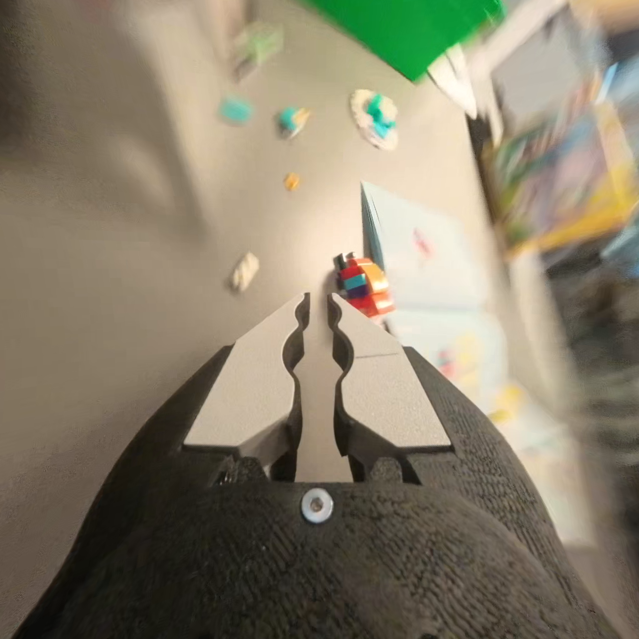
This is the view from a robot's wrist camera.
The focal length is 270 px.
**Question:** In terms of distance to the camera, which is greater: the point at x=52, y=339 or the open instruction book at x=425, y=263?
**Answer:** the open instruction book at x=425, y=263

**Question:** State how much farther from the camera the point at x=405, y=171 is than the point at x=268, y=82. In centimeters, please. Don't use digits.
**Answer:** nine centimetres

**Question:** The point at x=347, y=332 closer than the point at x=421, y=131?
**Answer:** yes

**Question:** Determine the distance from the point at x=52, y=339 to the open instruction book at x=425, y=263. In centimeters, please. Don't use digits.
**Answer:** twenty-seven centimetres

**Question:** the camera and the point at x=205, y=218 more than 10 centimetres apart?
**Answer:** yes

